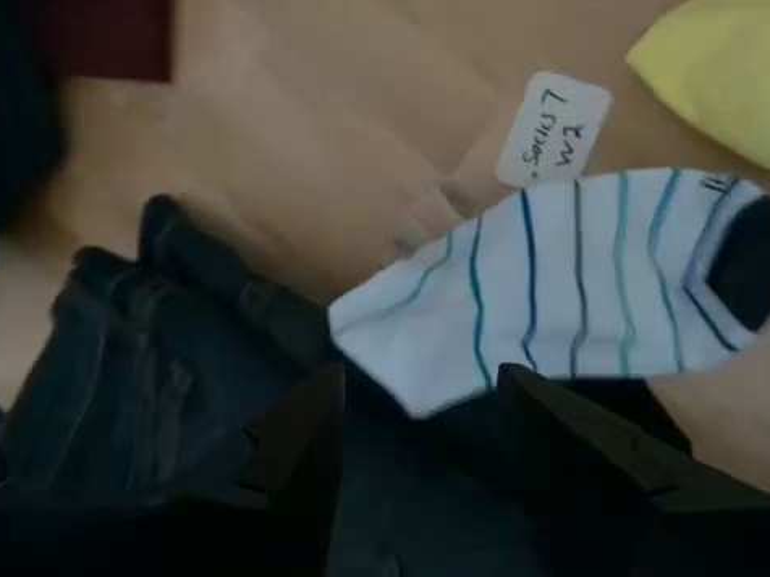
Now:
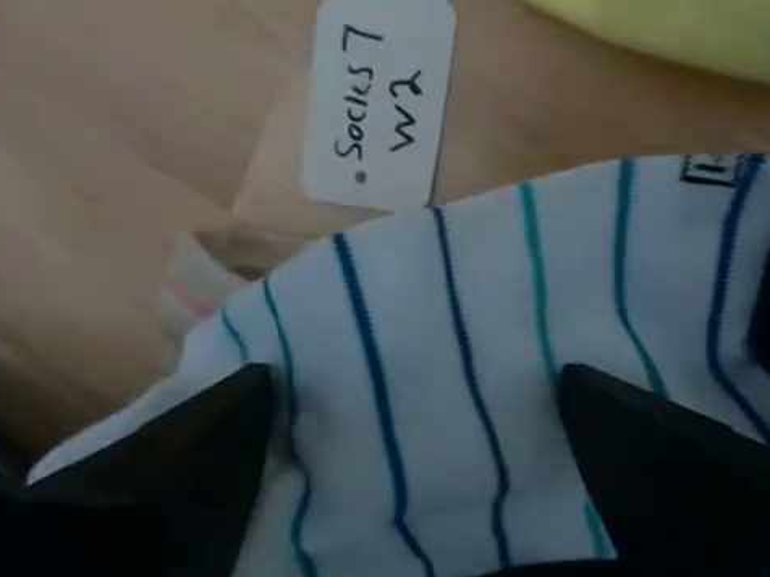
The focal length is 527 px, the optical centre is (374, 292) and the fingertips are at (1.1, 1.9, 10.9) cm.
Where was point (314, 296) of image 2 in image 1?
[503, 227]
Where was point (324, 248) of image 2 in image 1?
[514, 200]
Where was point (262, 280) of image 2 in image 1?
[477, 218]
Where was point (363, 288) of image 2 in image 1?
[532, 223]
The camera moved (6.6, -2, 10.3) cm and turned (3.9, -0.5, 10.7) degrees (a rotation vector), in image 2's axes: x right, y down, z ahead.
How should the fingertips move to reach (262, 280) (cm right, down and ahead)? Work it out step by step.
In image 1: (477, 218)
Lens distortion: small
Corrected for the turn = (477, 218) rotated by (-3.9, 0.5, -10.7) degrees = (469, 236)
Disparity in x = 469 - 262 = 207 px
Pixels from centre = 469 - 374 = 95 px
Depth = (focal length × move right - pixels from centre × move ahead) / disparity = (527 × 6.6 - 95 × 10.3) / 207 = (3478.2 - 978.5) / 207 = 2499.7 / 207 = 12.1 cm
Right of the camera = (x - centre x) × depth / focal length = (262 - 374) × 12.1 / 527 = -2.6 cm
Down from the camera = (y - centre y) × depth / focal length = (280 - 292) × 12.1 / 527 = -0.3 cm
From the fingertips = (right, down, depth) - fingertips = (-2.6, -0.3, 12.1) - (1.1, 1.9, 10.9) = (-3.7, -2.2, 1.2) cm
Between the fingers? no
